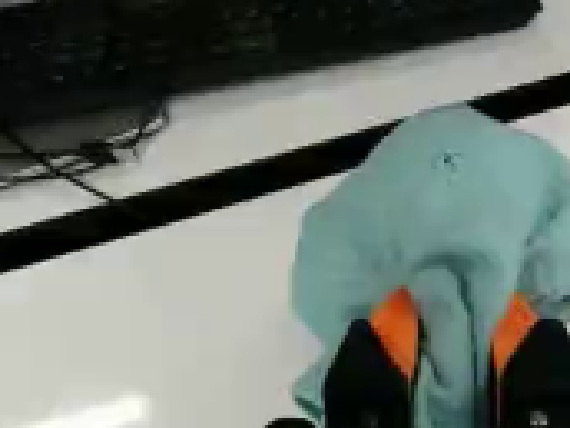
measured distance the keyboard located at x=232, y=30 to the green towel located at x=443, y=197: 29.5 centimeters
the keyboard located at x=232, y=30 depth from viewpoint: 38.9 centimeters
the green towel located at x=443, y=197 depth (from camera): 13.4 centimeters
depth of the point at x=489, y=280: 11.8 centimeters
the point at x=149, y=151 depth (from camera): 39.2 centimeters
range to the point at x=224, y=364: 30.0 centimeters
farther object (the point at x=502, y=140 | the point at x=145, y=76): The point at x=145, y=76
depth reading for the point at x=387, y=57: 38.2 centimeters
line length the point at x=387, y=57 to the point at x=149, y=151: 18.2 centimeters
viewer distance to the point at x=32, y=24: 44.8 centimeters
